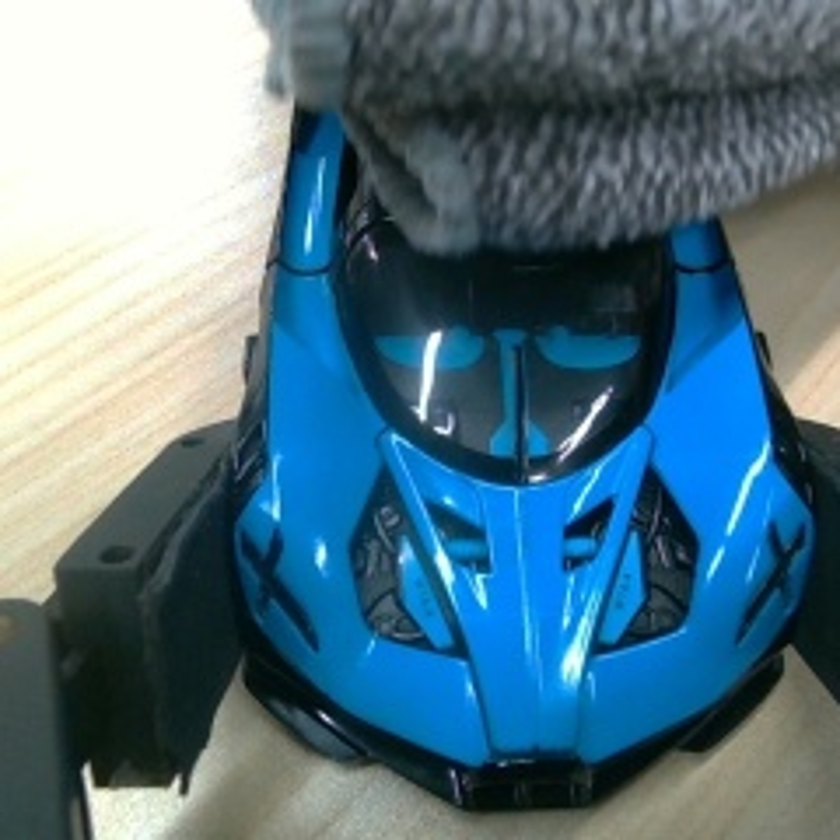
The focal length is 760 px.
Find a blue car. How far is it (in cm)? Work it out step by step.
Position in the image: (523, 530)
Opposite edges: (240, 429), (809, 545)
Span in pixels = sqrt((809 - 240)^2 + (545 - 429)^2) = 581 px
True span ≈ 6.0 cm
Depth = focal length * true span / span in pixels = 760 * 6.0 / 581 = 7.8 cm
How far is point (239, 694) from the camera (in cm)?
9.7
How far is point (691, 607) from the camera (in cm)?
7.4
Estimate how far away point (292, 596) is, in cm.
7.4
